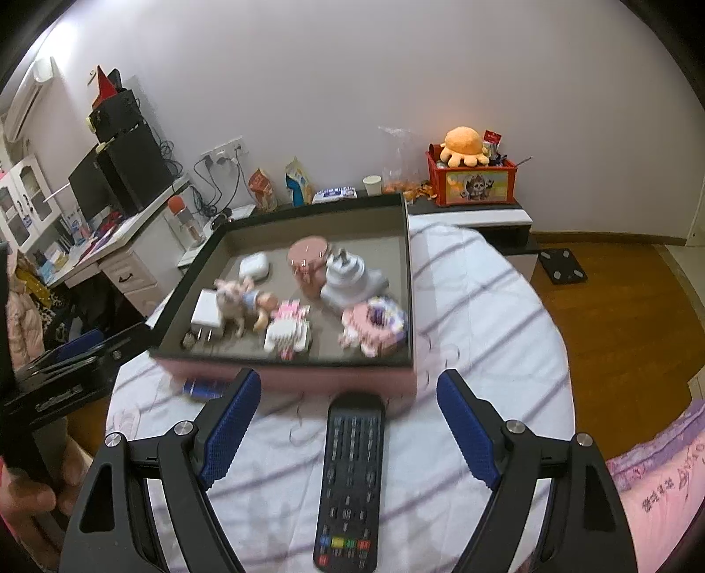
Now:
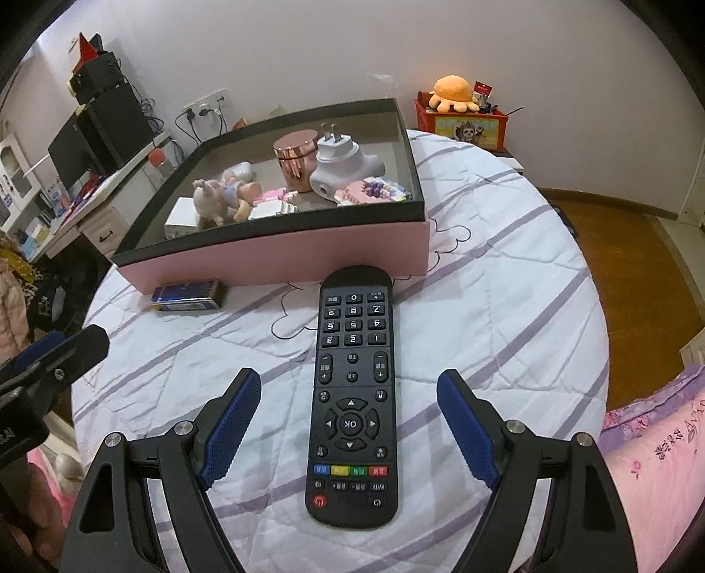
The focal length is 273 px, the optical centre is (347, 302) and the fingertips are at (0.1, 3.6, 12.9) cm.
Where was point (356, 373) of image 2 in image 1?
[353, 479]
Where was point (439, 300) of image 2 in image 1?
[422, 421]
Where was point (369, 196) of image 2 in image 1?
[371, 323]
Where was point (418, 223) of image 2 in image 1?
[407, 371]
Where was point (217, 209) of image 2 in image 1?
[238, 312]
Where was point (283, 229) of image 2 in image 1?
[298, 367]
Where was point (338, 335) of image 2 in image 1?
[341, 450]
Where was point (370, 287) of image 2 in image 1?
[367, 411]
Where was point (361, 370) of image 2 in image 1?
[356, 478]
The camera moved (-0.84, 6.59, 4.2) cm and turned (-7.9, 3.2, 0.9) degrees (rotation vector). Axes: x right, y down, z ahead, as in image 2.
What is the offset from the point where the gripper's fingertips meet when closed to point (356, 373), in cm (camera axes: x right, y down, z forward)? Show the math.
Match in image 1: (353, 479)
Lens distortion: too large to triangulate
Depth by eye: about 13.8 cm
Right of the camera = (x - centre x) * depth / focal length = (356 - 347) * 13.8 / 273 = 0.5 cm
Down from the camera = (y - centre y) * depth / focal length = (373 - 302) * 13.8 / 273 = 3.6 cm
Offset = (right, down, depth) - fingertips = (0.5, 3.6, 13.8) - (0.1, 3.6, 12.9) = (0.4, 0.0, 0.9) cm
Between the fingers? maybe
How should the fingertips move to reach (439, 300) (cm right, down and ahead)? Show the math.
Match in image 1: (422, 421)
Lens distortion: too large to triangulate
Depth by eye: about 16.5 cm
Right of the camera: about 5.8 cm
Down from the camera: about -0.1 cm
Offset = (right, down, depth) - fingertips = (5.8, -0.1, 16.5) - (0.1, 3.6, 12.9) = (5.7, -3.7, 3.6) cm
Between the fingers? no
